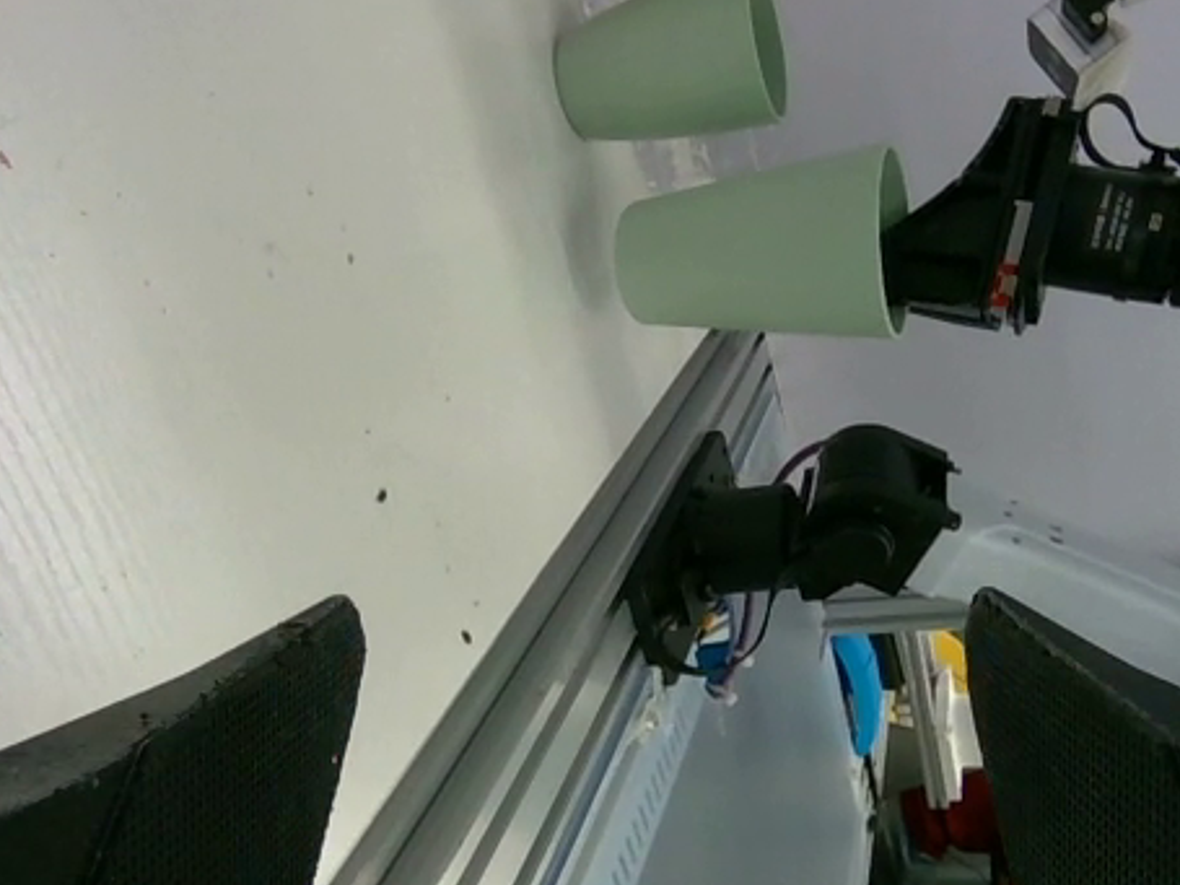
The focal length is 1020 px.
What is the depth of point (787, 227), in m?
0.457
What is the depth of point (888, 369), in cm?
86.6
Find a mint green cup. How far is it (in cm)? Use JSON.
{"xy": [683, 60], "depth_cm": 47.9}
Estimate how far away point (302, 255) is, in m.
0.314
